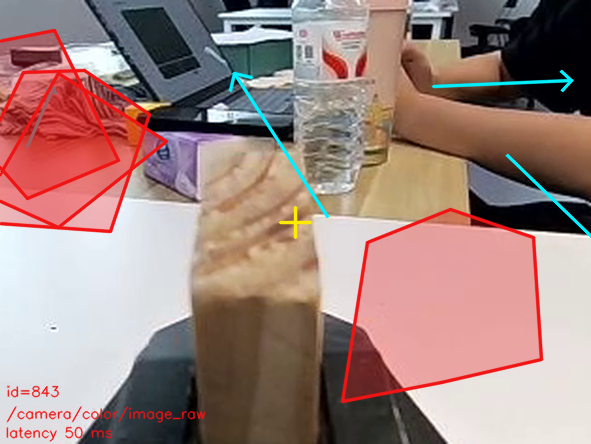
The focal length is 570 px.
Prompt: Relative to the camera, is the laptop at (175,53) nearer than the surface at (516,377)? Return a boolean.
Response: False

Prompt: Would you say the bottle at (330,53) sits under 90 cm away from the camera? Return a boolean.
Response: True

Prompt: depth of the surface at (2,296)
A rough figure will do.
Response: 35 cm.

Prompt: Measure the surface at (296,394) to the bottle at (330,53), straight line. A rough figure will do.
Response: 51 cm.

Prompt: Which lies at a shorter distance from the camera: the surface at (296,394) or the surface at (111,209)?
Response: The surface at (296,394).

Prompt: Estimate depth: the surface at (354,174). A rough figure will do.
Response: 60 cm.

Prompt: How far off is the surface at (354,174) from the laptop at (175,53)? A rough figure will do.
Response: 50 cm.

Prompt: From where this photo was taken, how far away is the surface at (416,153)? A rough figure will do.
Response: 76 cm.

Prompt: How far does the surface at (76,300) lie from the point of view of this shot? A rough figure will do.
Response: 35 cm.

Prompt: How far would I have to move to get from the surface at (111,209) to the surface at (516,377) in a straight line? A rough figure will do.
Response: 35 cm.

